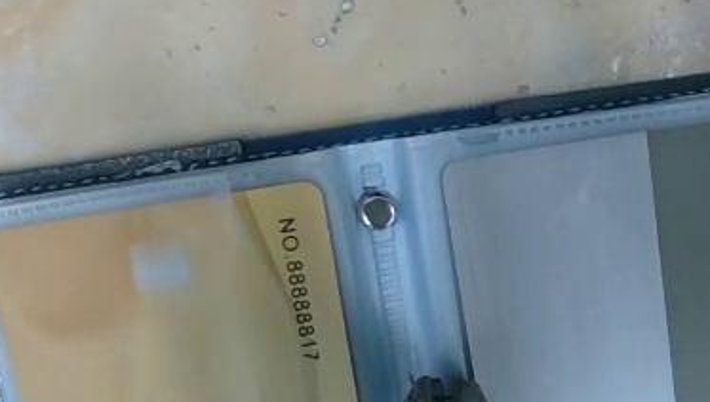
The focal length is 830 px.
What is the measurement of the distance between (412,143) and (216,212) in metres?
0.04

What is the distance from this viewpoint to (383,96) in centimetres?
14.7

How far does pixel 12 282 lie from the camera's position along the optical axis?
143mm

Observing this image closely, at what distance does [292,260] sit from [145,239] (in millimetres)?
24

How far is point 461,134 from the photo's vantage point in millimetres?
144

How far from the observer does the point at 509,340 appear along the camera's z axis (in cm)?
14.4

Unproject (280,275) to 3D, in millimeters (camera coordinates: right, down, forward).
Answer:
(-12, 13, 141)

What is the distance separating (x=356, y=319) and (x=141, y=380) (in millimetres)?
38

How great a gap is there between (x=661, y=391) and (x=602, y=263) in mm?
27

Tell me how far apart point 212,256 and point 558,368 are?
0.209ft

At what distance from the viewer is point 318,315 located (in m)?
0.14

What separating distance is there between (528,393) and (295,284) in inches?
1.81

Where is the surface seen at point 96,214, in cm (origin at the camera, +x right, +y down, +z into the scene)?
(-4.2, 0.3, 14.1)

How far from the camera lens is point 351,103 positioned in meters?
0.15

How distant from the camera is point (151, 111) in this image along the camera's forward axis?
0.15 metres

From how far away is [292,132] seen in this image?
0.15 m

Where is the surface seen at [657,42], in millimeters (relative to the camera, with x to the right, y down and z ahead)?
(53, -28, 144)

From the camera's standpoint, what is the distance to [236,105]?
148mm
